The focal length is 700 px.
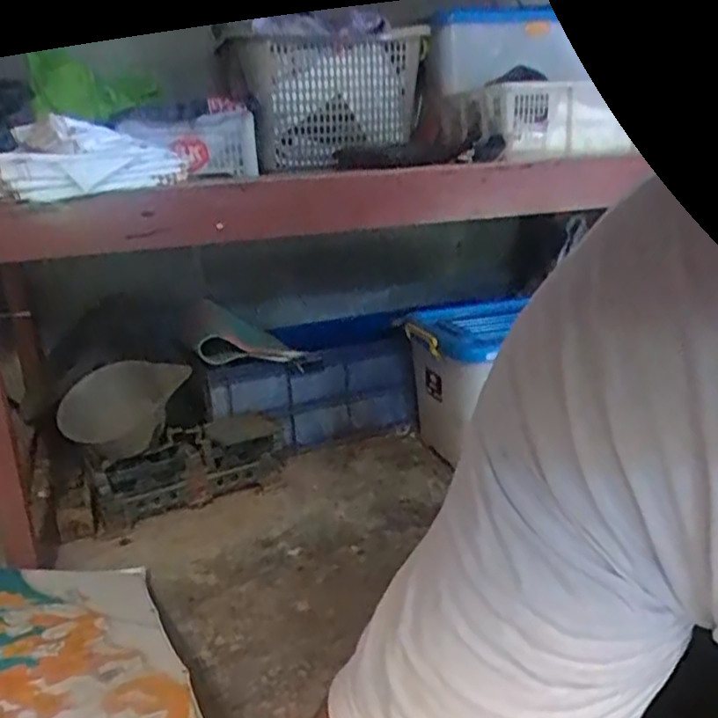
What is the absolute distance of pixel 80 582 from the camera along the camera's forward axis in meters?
1.233

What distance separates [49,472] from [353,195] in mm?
1071

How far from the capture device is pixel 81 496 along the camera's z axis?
5.116ft

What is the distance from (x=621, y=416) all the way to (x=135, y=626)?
3.474 ft

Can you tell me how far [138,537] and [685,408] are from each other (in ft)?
4.738

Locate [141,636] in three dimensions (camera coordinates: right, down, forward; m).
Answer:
(-0.331, 0.422, 1.059)

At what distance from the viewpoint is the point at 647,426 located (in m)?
0.219

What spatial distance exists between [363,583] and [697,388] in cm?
122.2

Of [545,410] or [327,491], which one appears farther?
[327,491]

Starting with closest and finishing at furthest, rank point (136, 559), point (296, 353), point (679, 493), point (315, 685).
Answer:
1. point (679, 493)
2. point (315, 685)
3. point (136, 559)
4. point (296, 353)

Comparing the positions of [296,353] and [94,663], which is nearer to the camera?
[94,663]

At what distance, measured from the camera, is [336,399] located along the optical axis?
1813 mm

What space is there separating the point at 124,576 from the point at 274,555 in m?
0.290

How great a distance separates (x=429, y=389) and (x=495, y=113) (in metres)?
0.628

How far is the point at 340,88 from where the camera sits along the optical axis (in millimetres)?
1561

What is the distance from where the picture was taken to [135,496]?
1521mm

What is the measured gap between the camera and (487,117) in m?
1.500

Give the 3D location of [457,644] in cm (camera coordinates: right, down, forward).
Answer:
(4.0, 11.4, 27.8)

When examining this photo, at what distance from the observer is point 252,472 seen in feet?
5.410

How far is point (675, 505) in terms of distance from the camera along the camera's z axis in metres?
0.220

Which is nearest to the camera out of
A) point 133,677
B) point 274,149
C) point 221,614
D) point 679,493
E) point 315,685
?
point 679,493

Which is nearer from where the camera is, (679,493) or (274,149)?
(679,493)

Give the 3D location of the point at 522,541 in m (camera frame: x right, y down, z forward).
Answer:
(0.061, 0.068, 0.258)
